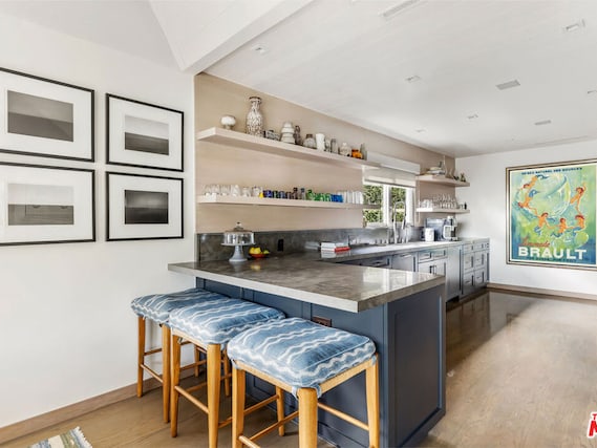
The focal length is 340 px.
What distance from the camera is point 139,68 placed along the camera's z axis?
7.91ft

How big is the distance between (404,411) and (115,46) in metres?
2.80

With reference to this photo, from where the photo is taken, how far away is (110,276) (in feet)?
7.49

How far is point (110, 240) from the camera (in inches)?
89.6

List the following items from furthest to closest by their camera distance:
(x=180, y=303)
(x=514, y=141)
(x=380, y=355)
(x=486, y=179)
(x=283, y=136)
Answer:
(x=486, y=179) > (x=514, y=141) > (x=283, y=136) > (x=180, y=303) > (x=380, y=355)

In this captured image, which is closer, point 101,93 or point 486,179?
point 101,93

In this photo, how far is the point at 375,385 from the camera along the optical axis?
1505 millimetres

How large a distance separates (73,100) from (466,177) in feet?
20.1

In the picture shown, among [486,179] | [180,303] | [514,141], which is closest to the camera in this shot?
[180,303]

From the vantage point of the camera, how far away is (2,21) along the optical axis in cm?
191

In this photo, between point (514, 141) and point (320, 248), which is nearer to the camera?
point (320, 248)

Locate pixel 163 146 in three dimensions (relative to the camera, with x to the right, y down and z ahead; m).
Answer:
(-0.99, -0.57, 2.52)

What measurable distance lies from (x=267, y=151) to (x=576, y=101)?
3131mm

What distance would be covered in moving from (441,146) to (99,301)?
5.11 meters

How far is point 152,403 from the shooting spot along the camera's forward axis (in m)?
2.28

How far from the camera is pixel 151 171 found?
8.08 feet

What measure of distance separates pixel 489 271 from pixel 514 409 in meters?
4.37

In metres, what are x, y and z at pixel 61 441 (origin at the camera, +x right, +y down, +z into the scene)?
(-1.30, 1.19, 1.89)

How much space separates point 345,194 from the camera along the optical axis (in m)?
3.73

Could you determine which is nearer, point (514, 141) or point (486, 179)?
point (514, 141)

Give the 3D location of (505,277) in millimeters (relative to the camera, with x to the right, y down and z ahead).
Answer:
(3556, 921, 5823)

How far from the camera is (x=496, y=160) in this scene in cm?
591

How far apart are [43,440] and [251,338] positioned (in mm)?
1453
